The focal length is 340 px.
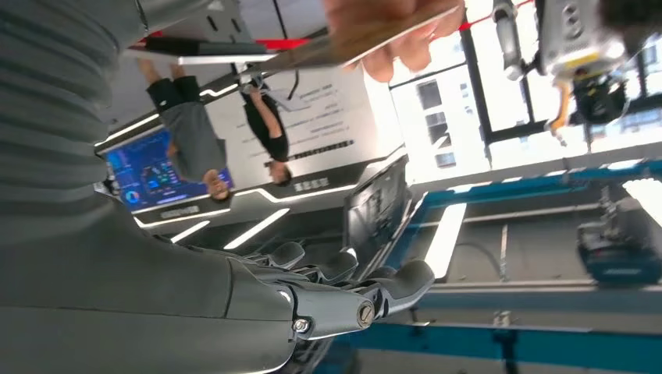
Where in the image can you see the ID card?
(367, 35)

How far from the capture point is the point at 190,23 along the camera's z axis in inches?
36.98
